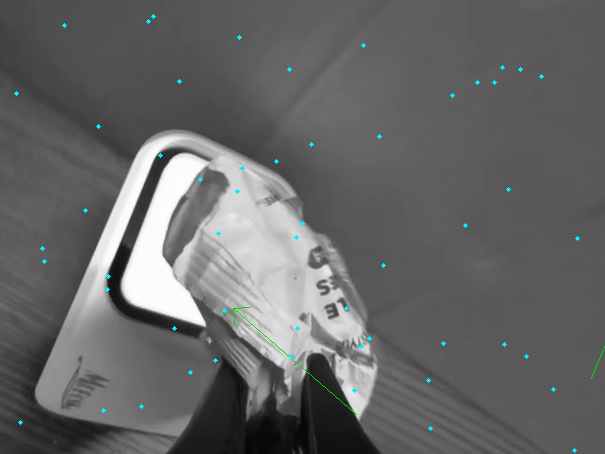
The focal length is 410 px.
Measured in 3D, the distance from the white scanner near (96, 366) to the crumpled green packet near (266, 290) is 99 millimeters.
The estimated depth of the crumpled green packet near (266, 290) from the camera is 90 millimeters.
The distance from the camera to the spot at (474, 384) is 327 millimeters.
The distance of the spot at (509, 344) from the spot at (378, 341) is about 89 millimeters.
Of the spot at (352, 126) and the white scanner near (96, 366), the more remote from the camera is the spot at (352, 126).
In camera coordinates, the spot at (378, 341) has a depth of 303 millimeters.
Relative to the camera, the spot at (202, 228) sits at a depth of 92 millimeters.
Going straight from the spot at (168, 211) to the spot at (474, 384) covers 281 millimeters.
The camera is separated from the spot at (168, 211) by 170 millimeters.
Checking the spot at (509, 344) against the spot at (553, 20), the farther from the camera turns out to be the spot at (509, 344).
